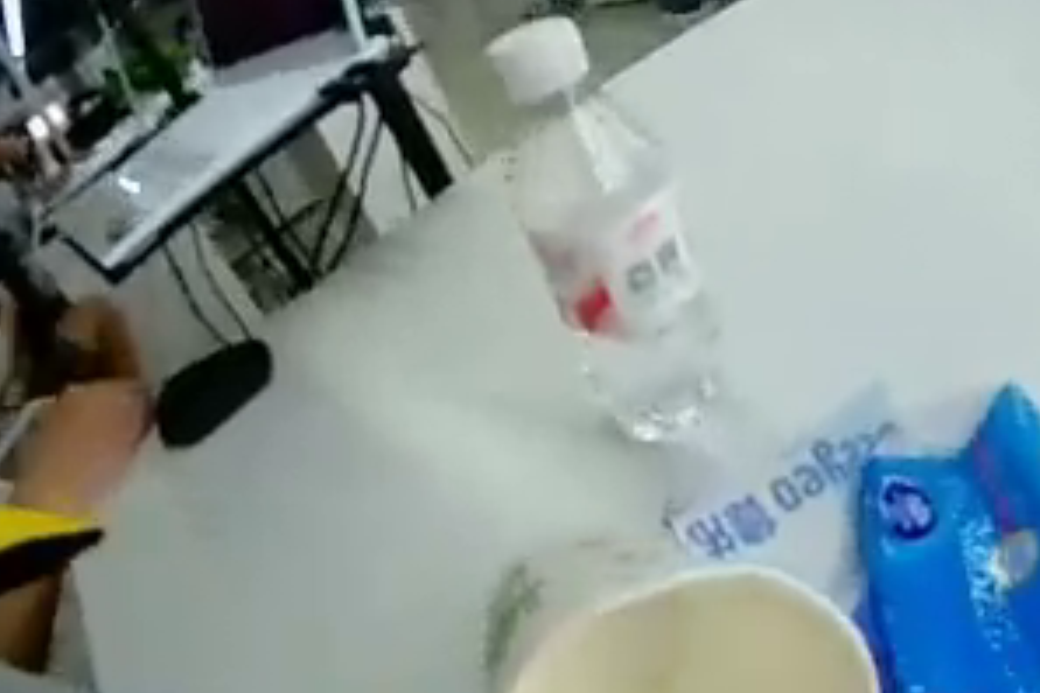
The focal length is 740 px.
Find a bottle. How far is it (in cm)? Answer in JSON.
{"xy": [593, 183], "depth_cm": 24.0}
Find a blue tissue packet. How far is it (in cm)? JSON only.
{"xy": [1003, 621], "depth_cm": 16.3}
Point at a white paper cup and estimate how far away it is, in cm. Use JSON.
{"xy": [614, 670], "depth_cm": 13.5}
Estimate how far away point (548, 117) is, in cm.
23.6
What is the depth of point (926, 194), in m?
0.359
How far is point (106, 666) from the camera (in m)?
0.351
